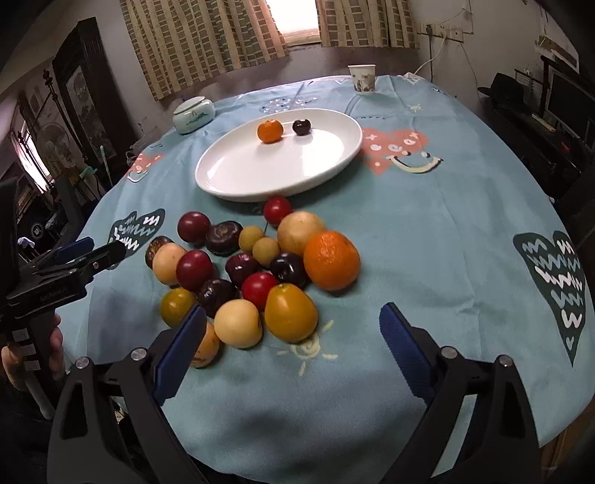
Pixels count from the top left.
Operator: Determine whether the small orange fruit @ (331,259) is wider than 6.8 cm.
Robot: No.
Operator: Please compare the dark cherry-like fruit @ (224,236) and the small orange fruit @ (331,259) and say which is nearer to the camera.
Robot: small orange fruit
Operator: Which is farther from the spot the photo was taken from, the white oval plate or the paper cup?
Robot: paper cup
